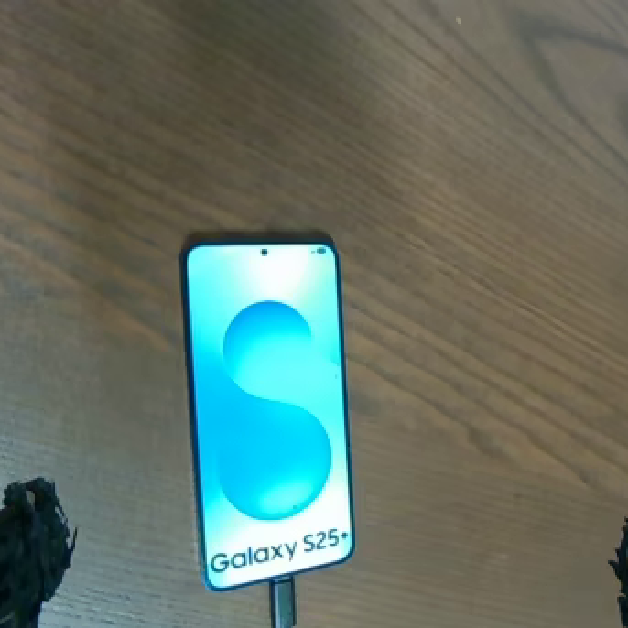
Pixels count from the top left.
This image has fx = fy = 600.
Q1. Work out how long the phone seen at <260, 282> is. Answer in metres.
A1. I'd say 0.16 metres.

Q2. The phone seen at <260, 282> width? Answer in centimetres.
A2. 7 centimetres

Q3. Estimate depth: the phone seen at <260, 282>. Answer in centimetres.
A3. Looks like 27 centimetres.

